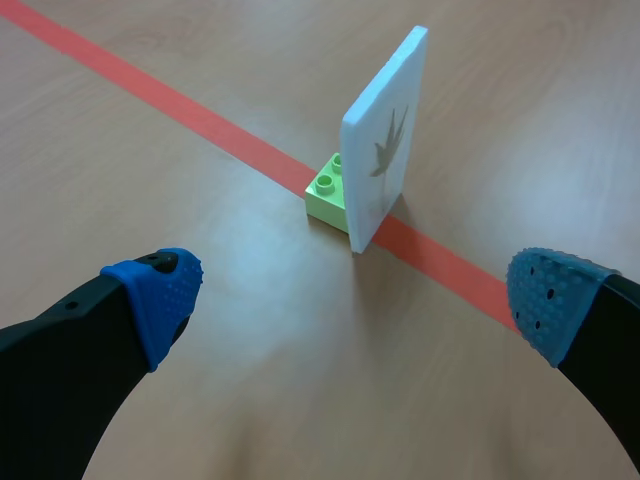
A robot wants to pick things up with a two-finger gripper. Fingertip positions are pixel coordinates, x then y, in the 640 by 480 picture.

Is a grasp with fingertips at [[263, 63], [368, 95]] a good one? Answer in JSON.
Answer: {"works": false, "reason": "misses"}

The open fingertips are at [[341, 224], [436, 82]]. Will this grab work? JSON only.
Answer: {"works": true}

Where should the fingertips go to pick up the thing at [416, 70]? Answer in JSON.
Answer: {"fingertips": [[321, 116], [438, 163]]}

